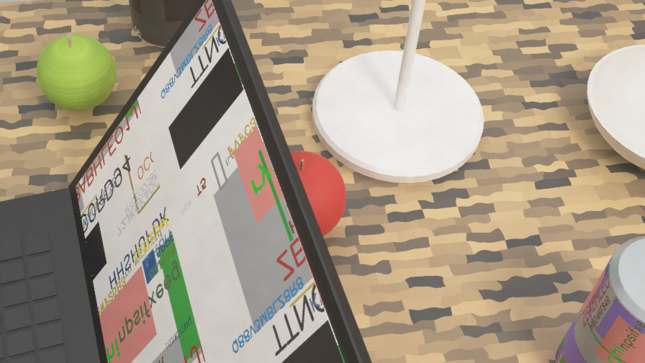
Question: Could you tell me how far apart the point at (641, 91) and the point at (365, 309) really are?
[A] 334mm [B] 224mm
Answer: [A] 334mm

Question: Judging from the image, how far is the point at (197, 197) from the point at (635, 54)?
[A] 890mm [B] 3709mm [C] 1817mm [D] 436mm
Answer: [D] 436mm

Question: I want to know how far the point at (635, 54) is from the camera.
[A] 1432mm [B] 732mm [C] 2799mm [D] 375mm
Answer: [B] 732mm

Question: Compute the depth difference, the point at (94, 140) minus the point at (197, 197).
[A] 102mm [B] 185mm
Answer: [B] 185mm

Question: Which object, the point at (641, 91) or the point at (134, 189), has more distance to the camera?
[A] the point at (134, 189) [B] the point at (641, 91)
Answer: [B] the point at (641, 91)

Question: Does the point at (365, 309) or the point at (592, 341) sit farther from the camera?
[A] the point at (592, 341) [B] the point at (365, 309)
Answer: [B] the point at (365, 309)

